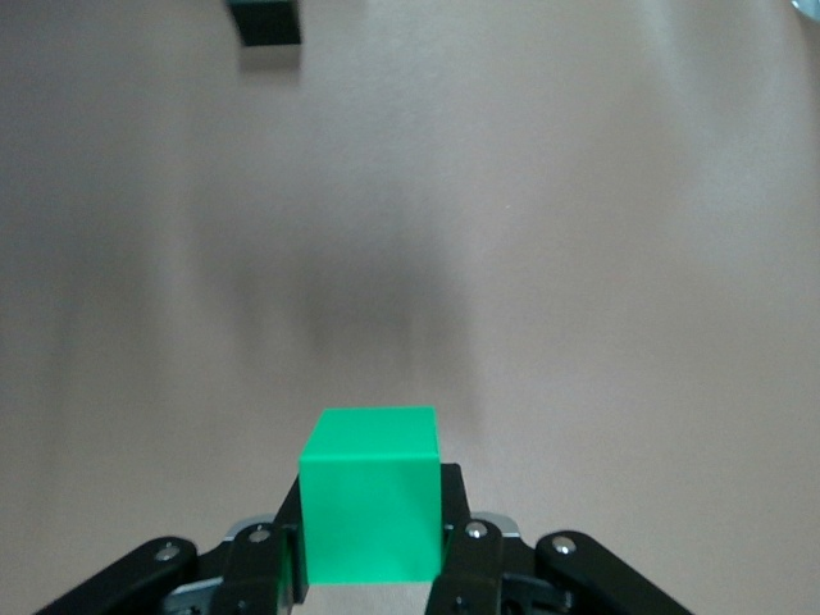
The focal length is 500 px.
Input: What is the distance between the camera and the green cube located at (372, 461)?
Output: 12.3 cm
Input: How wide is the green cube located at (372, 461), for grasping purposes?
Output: 3.5 cm
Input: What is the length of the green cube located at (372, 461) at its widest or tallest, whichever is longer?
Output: 5.0 cm
